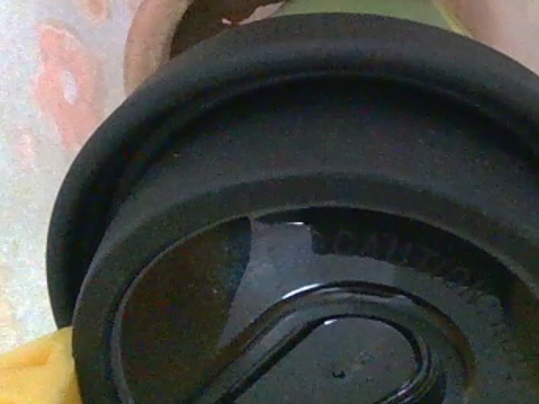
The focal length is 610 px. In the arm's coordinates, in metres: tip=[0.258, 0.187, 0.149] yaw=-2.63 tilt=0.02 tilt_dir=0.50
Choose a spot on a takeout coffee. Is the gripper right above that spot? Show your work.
Takeout coffee: at (342, 281)
Where the gripper would land: (350, 364)
Error right in the picture ≈ -0.001 m
Error up in the picture ≈ 0.023 m
Picture right, in the arm's axes = (cos(yaw), sin(yaw)) = (cos(-2.63), sin(-2.63)) = (-0.872, -0.490)
Picture up, in the arm's axes = (-sin(yaw), cos(yaw)) = (0.490, -0.872)
Move = error right · picture right + error up · picture up = -0.001 · (-0.872, -0.490) + 0.023 · (0.490, -0.872) = (0.012, -0.020) m
Target = tip + move = (0.258, 0.187) + (0.012, -0.020) = (0.270, 0.167) m
Distance to move = √(0.012² + (-0.020)²) = 0.023 m
Lined up (within 0.02 m)? 0.023 ≥ 0.02, so no
